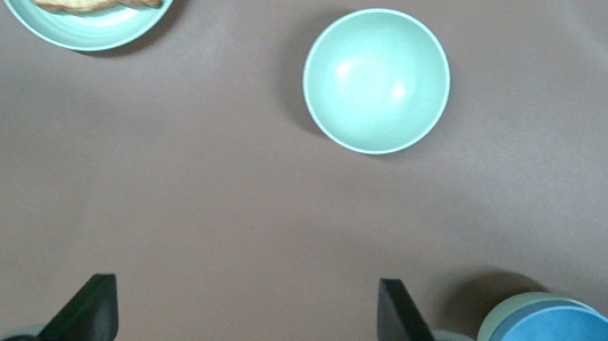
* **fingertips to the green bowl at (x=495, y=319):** 0.378 m
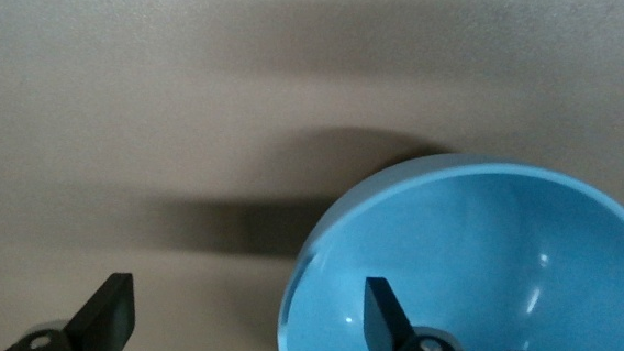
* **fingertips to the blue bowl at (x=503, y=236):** 0.119 m
